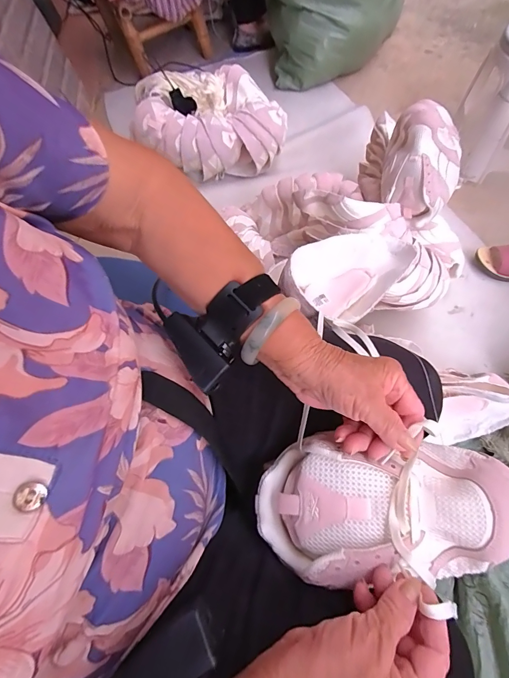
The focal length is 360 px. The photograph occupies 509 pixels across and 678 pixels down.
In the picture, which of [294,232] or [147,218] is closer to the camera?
[147,218]

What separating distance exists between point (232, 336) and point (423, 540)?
0.222 meters

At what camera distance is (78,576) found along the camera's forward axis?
0.216 meters

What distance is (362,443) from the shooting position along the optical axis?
28.9 cm

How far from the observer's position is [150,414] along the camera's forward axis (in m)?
0.290

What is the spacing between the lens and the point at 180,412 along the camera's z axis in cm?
30.6

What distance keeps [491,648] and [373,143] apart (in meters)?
0.971

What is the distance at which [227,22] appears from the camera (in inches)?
55.85

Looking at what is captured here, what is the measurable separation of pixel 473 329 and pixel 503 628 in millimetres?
529

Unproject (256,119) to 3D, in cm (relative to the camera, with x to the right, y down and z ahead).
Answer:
(1.8, -58.4, 92.2)

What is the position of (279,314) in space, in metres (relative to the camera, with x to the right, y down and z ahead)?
(0.024, -0.021, 0.277)

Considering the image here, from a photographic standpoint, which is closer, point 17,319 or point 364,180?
point 17,319

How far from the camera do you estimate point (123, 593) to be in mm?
257

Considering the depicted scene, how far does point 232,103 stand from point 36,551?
1.125 meters

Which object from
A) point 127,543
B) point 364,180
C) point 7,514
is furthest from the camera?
point 364,180

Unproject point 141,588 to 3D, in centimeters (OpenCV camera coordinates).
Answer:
(-7.0, 16.5, 26.3)

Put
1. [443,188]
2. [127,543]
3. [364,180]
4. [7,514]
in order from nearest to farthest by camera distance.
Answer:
[7,514] < [127,543] < [443,188] < [364,180]

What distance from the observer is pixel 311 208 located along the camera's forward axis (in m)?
0.677

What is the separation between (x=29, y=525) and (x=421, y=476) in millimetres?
272

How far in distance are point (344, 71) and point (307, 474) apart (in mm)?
1420

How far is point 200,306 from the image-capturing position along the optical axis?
0.301m

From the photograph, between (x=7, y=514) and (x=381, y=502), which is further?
(x=381, y=502)

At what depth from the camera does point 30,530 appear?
0.607ft
